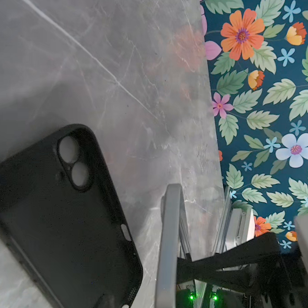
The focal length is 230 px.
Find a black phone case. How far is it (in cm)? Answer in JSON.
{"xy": [66, 222], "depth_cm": 15.0}
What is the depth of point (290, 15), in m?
0.44
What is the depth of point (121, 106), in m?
0.20
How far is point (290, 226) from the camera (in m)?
0.68
